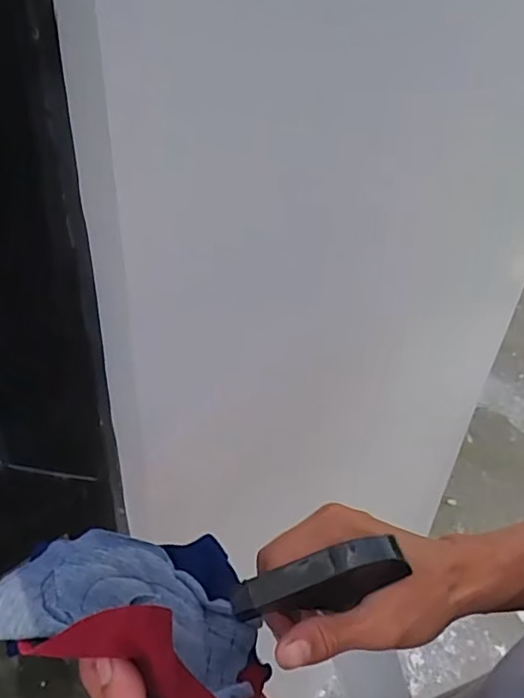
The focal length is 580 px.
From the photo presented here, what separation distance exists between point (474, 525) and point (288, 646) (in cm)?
146.4

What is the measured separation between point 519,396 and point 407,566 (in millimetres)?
1826

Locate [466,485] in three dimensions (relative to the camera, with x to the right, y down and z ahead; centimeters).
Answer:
(58.5, 39.3, 166.7)

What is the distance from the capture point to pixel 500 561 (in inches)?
13.05

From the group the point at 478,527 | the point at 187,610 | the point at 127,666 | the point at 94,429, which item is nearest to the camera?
the point at 127,666

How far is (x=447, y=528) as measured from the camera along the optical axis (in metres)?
1.536

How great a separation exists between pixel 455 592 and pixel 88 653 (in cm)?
19.4

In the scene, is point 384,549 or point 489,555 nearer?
point 384,549

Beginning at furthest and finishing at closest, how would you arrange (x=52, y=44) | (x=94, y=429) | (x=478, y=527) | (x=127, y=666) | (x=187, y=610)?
(x=478, y=527) > (x=94, y=429) > (x=187, y=610) > (x=52, y=44) > (x=127, y=666)

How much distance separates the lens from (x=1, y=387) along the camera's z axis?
0.318 metres

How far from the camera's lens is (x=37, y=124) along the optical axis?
0.933 ft

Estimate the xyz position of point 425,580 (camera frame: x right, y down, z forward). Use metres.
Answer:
(0.086, 0.122, 0.302)

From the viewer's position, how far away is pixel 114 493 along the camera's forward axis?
44.0 cm

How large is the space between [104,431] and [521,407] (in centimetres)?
177.3

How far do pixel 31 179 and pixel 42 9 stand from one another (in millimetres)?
74

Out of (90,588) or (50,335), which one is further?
(50,335)

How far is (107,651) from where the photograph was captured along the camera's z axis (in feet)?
0.759

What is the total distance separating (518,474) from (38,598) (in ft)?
5.533

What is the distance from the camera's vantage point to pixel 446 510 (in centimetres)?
157.1

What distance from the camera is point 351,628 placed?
0.928ft

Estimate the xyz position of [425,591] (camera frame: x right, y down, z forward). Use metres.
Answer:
(0.086, 0.127, 0.299)

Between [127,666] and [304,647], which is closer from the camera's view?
[127,666]

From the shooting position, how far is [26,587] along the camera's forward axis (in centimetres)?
26.5
